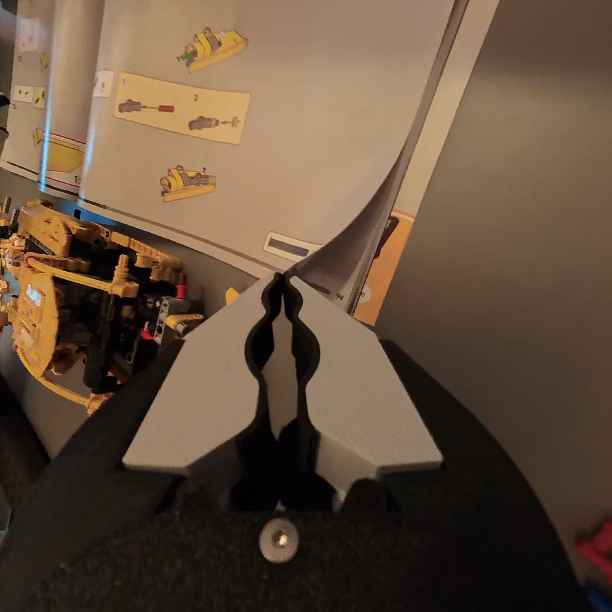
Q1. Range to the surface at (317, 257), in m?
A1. Roughly 0.168 metres.

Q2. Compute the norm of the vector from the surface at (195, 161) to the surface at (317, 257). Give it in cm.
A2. About 11.0 centimetres apart.

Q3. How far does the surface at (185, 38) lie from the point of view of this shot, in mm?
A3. 202 millimetres, roughly.

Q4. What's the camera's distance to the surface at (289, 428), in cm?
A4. 18.0 centimetres from the camera.

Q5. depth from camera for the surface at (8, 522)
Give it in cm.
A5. 48.9 centimetres.

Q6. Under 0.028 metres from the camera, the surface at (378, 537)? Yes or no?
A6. no

